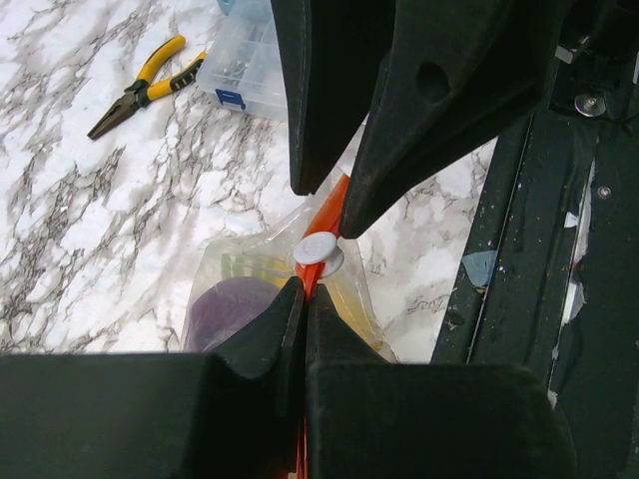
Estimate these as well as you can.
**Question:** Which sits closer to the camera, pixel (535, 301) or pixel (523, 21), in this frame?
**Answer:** pixel (523, 21)

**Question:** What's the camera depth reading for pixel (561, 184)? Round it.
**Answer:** approximately 37 centimeters

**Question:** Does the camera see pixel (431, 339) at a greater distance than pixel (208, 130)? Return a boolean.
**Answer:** false

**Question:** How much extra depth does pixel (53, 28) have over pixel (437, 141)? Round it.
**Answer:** approximately 40 centimeters

